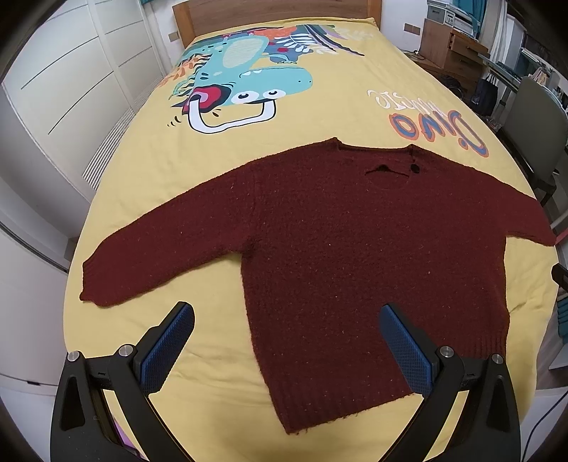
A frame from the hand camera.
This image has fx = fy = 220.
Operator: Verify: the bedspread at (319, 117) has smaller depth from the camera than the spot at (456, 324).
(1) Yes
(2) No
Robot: (2)
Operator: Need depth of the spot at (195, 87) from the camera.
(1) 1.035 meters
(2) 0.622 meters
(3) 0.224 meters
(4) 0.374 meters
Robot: (2)
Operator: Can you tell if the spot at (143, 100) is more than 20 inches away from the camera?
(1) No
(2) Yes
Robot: (2)
